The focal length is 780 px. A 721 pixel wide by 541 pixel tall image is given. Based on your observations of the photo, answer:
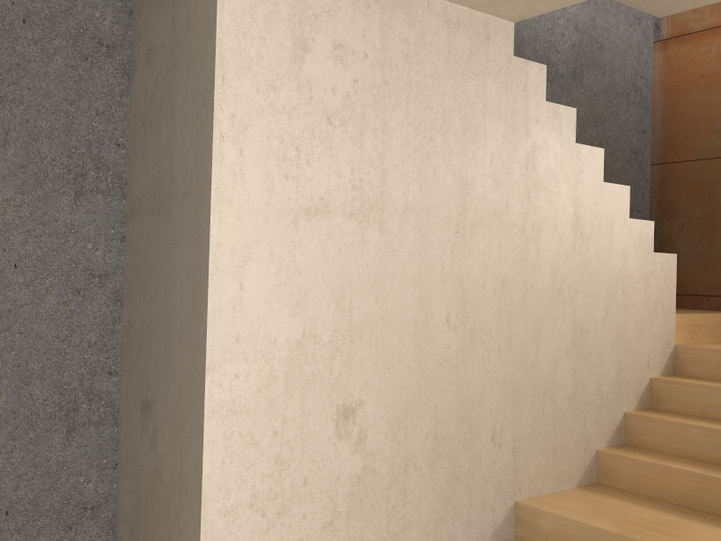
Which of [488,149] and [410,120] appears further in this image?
[488,149]

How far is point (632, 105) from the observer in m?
5.81

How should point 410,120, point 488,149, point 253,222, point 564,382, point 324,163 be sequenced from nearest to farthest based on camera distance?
point 253,222, point 324,163, point 410,120, point 488,149, point 564,382

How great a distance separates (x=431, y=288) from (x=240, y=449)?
112cm

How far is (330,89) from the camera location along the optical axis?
3110 millimetres

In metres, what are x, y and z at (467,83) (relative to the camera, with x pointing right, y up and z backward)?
(0.49, 0.86, -3.59)

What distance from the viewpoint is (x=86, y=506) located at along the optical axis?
3322 millimetres

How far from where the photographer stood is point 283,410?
2993 millimetres

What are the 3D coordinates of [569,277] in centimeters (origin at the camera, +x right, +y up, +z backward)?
(108, -4, -407)

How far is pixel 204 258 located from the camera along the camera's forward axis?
9.23 ft

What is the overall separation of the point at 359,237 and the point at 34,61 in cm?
152

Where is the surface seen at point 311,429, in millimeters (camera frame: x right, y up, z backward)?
(-195, -627, -3074)

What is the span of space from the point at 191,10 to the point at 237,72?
1.14ft

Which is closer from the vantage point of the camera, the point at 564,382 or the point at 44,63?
the point at 44,63

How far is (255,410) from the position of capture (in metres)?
2.91

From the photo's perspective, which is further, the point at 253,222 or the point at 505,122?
the point at 505,122

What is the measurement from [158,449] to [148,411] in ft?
0.57

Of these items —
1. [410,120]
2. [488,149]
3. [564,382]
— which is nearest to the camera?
[410,120]

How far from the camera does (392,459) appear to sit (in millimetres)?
3337

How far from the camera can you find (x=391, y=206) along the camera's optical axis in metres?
3.32

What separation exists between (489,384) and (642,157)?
2.99 metres

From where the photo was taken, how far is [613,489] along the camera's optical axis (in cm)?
412

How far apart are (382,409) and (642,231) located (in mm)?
2079
